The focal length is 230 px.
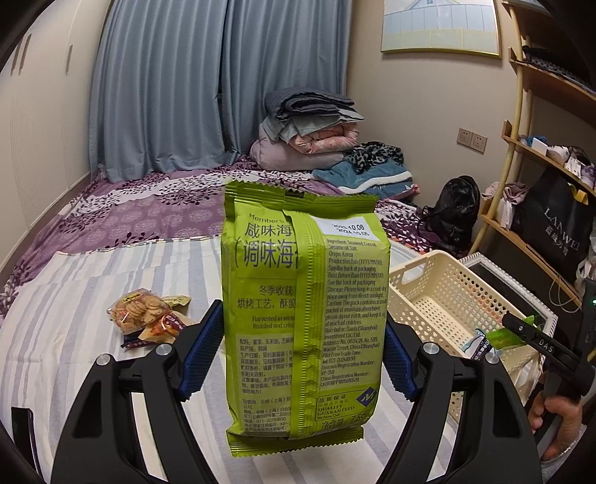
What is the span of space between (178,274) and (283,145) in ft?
3.644

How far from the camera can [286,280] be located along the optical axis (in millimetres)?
85

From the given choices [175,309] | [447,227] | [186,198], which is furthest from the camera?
[186,198]

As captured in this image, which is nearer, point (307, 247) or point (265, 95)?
point (307, 247)

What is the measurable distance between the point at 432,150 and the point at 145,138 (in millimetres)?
1730

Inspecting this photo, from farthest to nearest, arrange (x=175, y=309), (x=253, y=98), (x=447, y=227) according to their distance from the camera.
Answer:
(x=253, y=98) → (x=447, y=227) → (x=175, y=309)

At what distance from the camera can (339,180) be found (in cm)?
127.9

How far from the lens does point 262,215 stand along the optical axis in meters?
0.097

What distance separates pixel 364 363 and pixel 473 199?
98.9 centimetres

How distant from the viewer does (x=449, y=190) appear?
2.886ft

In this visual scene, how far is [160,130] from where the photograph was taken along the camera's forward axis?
44.62 inches

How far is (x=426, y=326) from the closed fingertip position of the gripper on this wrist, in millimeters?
204

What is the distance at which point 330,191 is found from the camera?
1.199 m

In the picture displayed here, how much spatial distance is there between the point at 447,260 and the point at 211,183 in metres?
1.128

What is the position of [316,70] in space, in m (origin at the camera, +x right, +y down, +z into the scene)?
(0.164, -1.356, 1.416)

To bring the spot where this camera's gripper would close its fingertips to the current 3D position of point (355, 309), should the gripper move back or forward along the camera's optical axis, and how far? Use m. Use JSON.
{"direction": "back", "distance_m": 0.041}

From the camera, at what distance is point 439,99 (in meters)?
0.896

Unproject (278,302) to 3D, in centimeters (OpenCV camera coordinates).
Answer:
(-0.7, 2.2, 8.4)

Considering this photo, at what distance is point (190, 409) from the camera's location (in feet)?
0.685

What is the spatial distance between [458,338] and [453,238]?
626 millimetres

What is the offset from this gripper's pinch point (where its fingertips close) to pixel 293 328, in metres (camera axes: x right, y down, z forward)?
(0.000, -0.002, -0.046)

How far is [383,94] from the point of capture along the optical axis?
1255 millimetres

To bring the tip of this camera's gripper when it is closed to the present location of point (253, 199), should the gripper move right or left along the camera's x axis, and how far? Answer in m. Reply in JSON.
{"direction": "left", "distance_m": 0.019}

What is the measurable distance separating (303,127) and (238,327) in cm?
134.7

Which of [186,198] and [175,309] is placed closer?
[175,309]

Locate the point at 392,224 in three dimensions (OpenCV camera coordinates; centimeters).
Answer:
(40.3, -8.1, 89.7)
